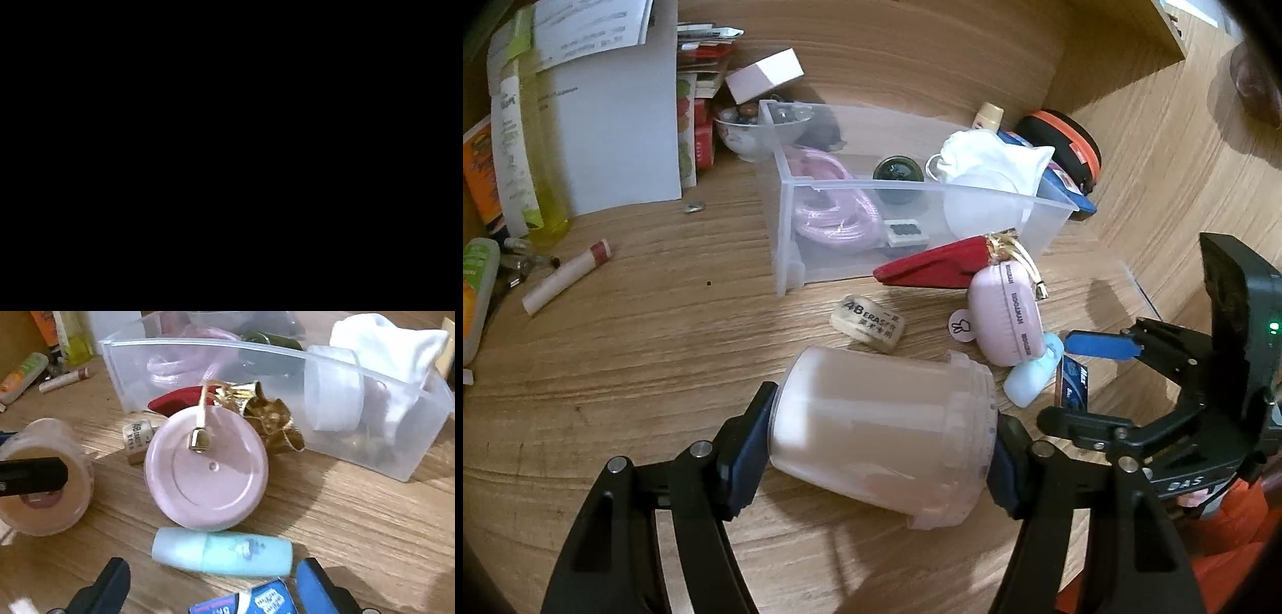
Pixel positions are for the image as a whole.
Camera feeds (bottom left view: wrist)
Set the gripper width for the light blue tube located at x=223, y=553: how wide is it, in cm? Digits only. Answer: 2.2
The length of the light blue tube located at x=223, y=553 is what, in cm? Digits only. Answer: 7.1
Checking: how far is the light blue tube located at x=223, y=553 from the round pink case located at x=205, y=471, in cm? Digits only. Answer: 3.9
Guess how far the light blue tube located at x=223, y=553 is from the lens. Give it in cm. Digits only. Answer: 12.2
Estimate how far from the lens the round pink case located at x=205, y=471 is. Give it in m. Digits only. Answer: 0.120
